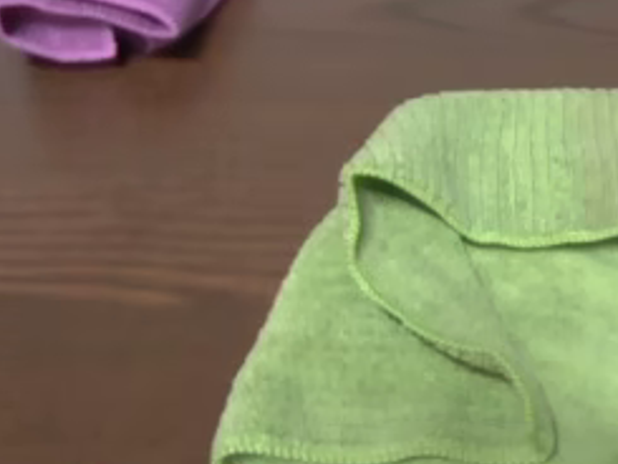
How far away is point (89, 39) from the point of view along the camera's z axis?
48.4cm

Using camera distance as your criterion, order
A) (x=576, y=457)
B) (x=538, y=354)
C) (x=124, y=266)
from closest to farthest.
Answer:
(x=576, y=457) < (x=538, y=354) < (x=124, y=266)

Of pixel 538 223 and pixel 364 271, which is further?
pixel 538 223

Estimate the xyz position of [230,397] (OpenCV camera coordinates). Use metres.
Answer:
(-0.024, 0.055, 0.285)

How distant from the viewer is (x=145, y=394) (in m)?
0.309

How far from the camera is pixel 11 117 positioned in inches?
18.28

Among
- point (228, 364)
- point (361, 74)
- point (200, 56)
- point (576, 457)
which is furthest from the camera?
point (200, 56)

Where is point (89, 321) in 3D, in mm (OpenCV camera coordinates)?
(-80, 34, 341)

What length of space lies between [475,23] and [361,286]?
256 millimetres

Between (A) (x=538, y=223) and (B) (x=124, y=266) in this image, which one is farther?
(B) (x=124, y=266)

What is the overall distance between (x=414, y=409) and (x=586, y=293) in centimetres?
8.8

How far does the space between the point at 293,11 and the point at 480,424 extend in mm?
334

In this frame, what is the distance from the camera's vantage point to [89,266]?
0.365 metres

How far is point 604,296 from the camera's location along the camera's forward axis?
30.7cm

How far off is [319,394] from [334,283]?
0.043 m

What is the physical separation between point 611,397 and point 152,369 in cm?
16.5

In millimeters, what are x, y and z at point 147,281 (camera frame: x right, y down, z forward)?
(-62, 20, 354)

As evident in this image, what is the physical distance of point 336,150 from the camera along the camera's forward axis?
0.408 meters

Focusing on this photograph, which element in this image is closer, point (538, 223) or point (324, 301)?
point (324, 301)

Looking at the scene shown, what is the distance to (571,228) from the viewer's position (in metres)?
0.320

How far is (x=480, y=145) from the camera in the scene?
339 mm

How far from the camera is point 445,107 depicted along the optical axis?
350mm

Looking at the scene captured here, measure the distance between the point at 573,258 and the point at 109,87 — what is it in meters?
0.276
